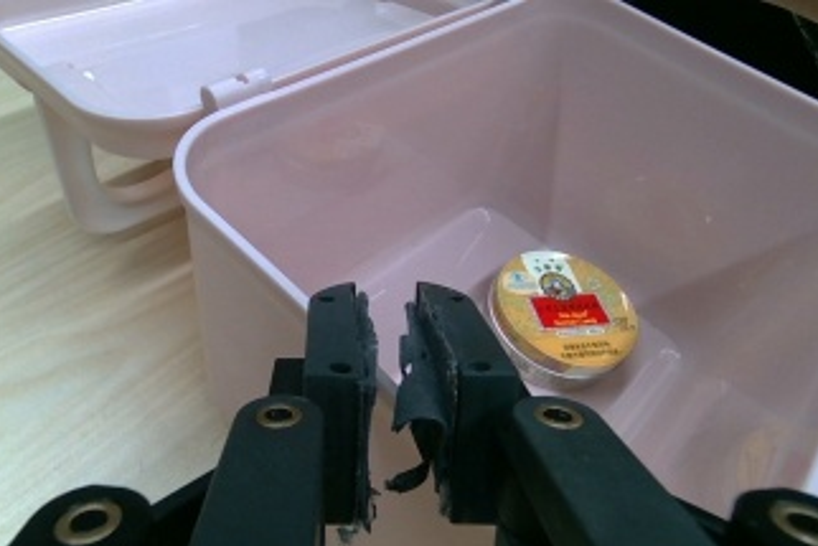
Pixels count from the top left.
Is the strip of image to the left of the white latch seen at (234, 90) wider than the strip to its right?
no
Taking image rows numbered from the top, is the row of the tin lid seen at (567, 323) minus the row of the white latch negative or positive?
positive
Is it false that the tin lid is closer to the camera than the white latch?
yes
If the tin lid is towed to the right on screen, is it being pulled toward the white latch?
no
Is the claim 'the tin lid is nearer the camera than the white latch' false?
yes
